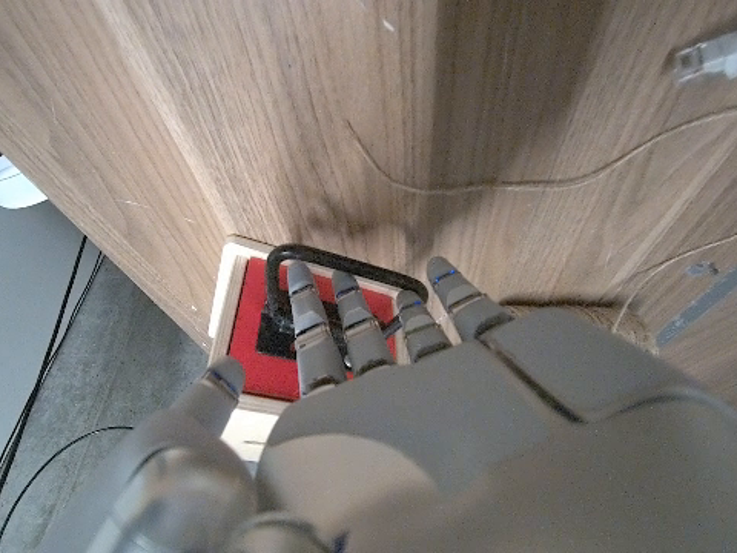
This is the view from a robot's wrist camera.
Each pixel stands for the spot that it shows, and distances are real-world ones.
distance between the point at (155, 79) and the point at (88, 205) = 111 mm.
foreground pick, the point at (160, 355) vs the point at (591, 86) = The point at (591, 86).
distance from the point at (624, 26) to the point at (160, 355) = 1146 mm.
further back: the point at (395, 77) or the point at (200, 205) = The point at (200, 205).
the point at (155, 79) z-depth = 154 mm.
sensor-to-point at (88, 205) distance = 210 mm.
the point at (624, 26) range from camera = 152 mm.
